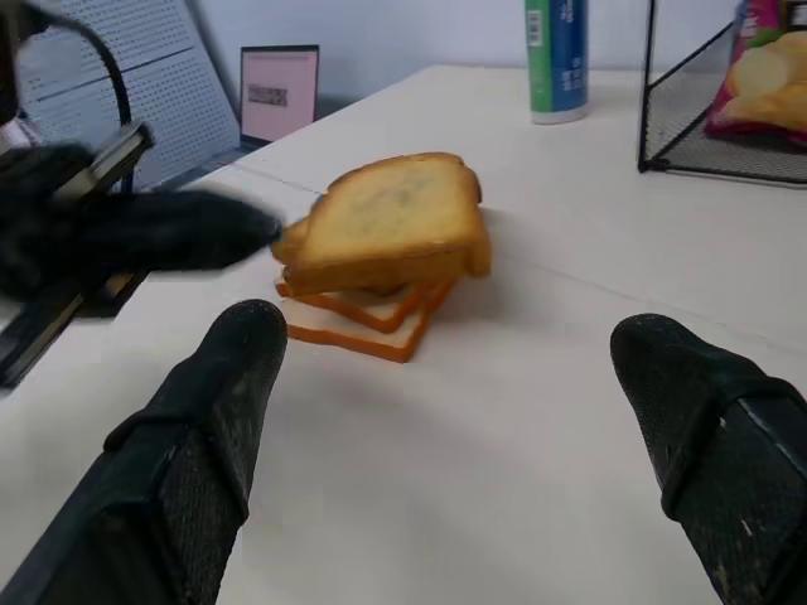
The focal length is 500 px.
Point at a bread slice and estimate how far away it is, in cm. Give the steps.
Position in the image: (399, 221)
Opposite edges: (307, 230), (479, 213)
Size in pixels = √((479 − 307)² + (230 − 213)²) = 173 px
True size ≈ 11.3 cm
Distance from the camera = focal length × true size / size in pixels = 500 × 11.3 / 173 = 32.7 cm
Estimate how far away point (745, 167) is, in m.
0.369
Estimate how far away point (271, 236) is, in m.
0.171
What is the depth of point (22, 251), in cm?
16.4
